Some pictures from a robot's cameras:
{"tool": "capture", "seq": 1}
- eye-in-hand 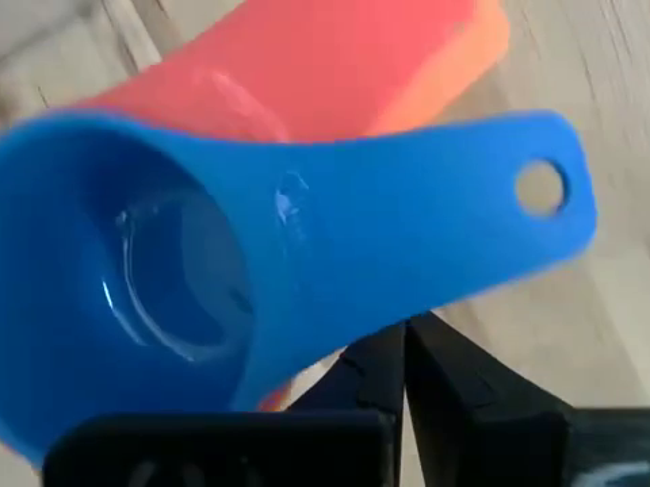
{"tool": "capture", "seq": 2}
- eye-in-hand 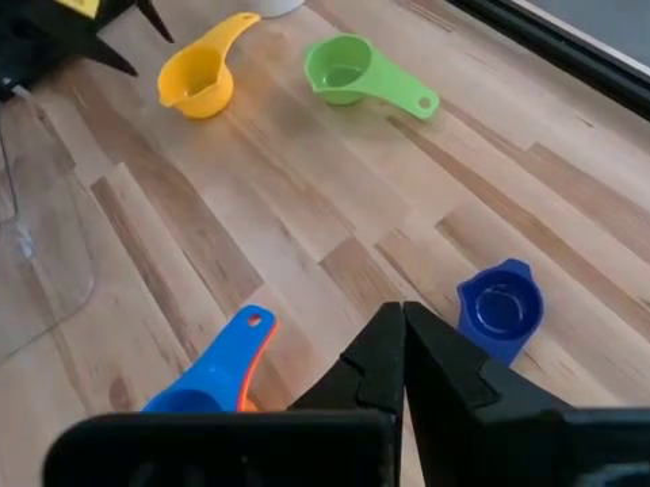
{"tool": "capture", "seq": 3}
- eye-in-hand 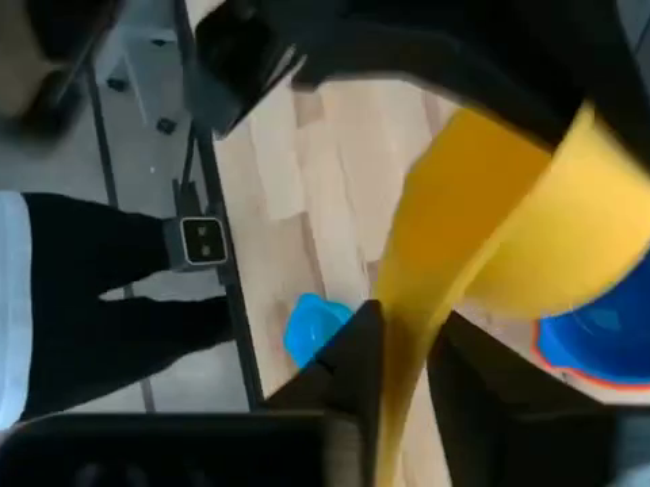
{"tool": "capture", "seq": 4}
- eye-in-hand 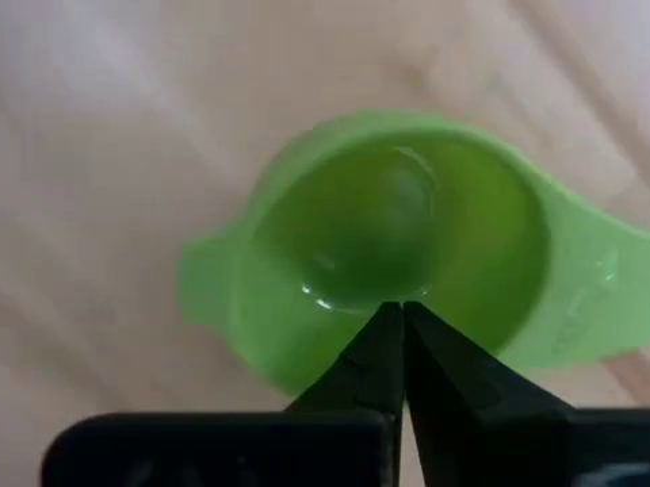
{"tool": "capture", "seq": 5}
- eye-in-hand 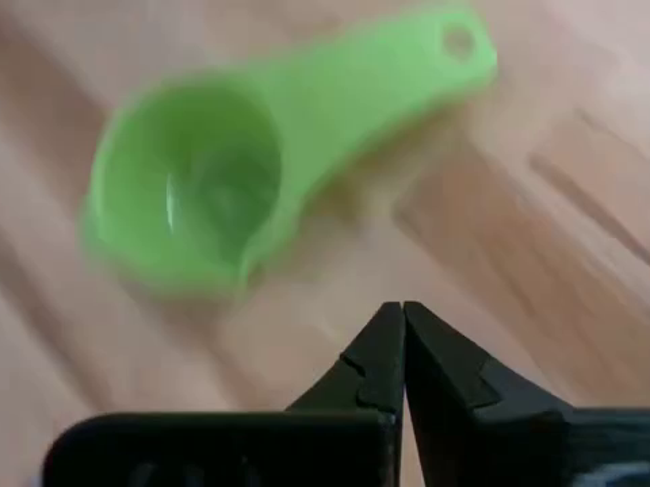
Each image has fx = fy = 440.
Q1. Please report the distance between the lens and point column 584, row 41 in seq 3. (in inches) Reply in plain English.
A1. About 2.9 inches.

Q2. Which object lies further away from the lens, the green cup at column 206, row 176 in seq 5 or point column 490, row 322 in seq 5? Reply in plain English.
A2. Farther: the green cup at column 206, row 176 in seq 5

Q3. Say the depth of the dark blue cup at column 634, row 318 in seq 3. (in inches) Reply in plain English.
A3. 8.5 inches or so.

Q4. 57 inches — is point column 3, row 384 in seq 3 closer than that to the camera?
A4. Yes.

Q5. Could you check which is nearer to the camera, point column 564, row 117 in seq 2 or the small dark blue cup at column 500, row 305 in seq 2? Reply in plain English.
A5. The small dark blue cup at column 500, row 305 in seq 2 is closer.

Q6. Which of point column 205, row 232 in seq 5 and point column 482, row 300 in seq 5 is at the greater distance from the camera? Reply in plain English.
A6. That's point column 205, row 232 in seq 5.

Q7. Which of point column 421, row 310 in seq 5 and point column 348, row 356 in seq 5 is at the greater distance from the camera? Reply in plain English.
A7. It would be point column 421, row 310 in seq 5.

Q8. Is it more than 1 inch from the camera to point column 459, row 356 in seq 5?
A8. Yes.

